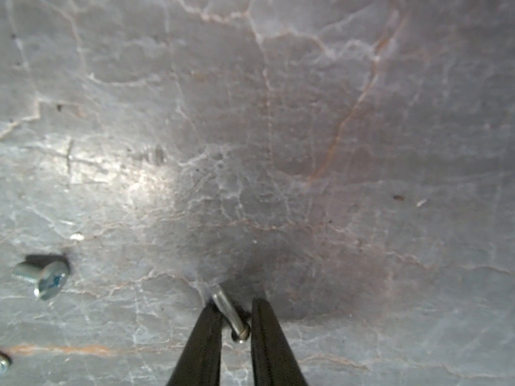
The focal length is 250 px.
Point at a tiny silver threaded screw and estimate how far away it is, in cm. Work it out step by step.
Location: (240, 327)
Edge pixels: (216, 285), (244, 341)
Size in the image = √((244 − 216)² + (341 − 285)²) = 63 px
Actual size ≈ 2.4 cm
Depth = focal length × actual size / size in the image = 250 × 2.4 / 63 = 9.5 cm
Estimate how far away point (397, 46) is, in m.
0.061
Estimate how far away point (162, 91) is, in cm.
6.6
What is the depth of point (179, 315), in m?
0.099
